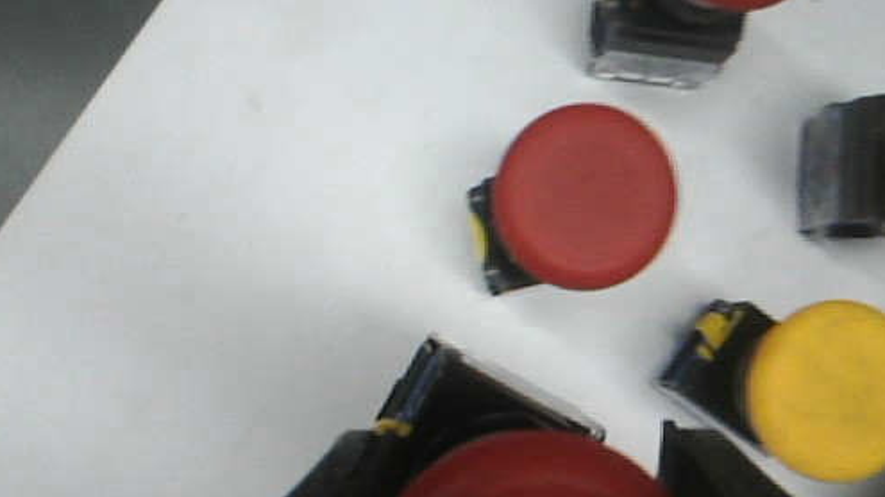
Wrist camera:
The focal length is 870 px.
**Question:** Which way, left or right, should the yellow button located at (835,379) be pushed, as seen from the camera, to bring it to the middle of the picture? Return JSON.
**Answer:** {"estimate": "left"}

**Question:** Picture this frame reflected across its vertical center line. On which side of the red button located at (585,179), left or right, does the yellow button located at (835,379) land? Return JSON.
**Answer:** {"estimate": "left"}

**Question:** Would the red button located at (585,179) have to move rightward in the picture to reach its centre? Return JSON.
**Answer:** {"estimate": "no"}

